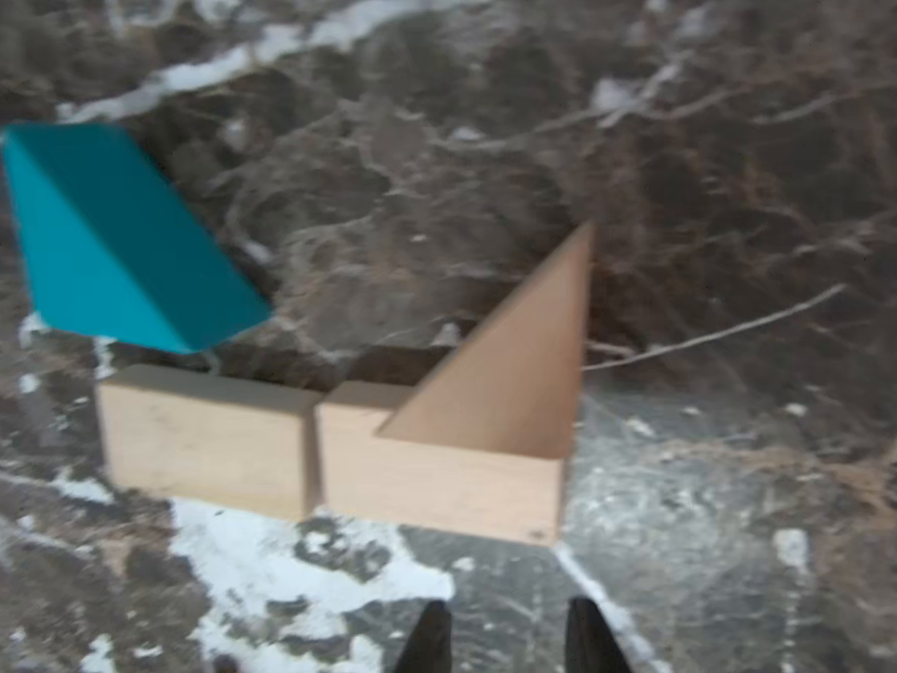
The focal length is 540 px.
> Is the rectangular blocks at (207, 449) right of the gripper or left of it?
Left.
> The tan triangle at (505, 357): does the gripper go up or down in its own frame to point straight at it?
Go up.
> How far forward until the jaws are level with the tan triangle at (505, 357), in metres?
Close to 0.025m.
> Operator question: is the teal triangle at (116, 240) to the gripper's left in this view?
Yes.
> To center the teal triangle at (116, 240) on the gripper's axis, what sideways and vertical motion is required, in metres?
You'd move 0.084m left and 0.051m up.
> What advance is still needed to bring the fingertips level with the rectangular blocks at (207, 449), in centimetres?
That'd be 5.0cm.
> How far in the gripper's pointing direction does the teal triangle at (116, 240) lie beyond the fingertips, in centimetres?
4.7cm from the fingertips.
